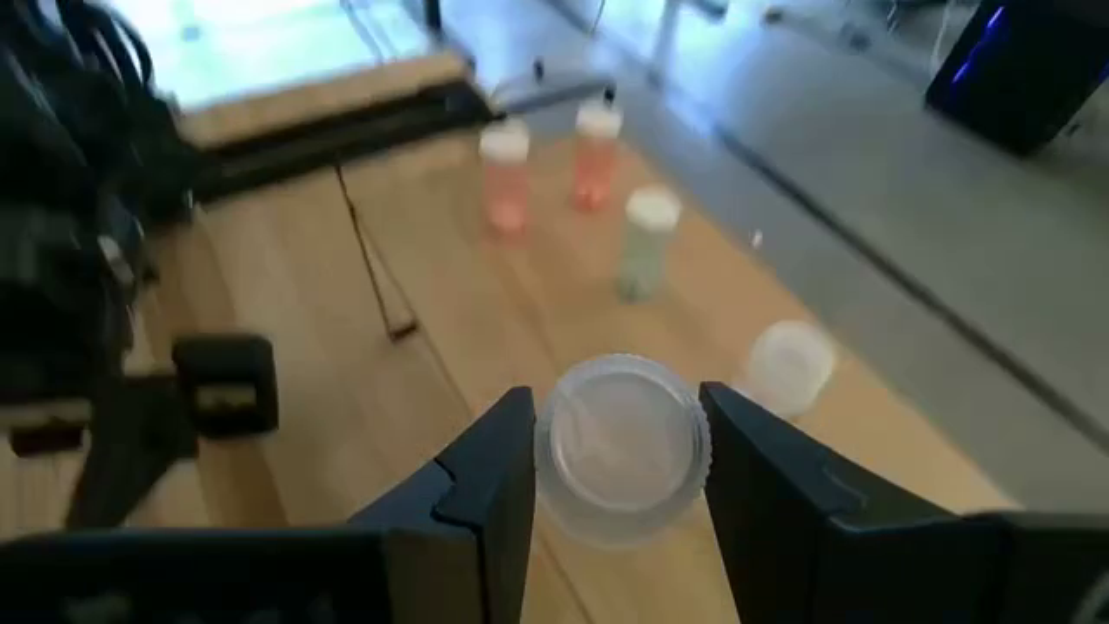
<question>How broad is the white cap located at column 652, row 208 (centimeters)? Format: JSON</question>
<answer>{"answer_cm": 2.8}</answer>
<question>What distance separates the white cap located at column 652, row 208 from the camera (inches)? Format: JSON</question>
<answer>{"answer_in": 11.0}</answer>
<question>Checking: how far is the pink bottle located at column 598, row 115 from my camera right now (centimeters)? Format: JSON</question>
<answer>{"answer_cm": 32.5}</answer>
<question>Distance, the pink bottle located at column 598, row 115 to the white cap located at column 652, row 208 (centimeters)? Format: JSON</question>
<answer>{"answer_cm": 8.2}</answer>
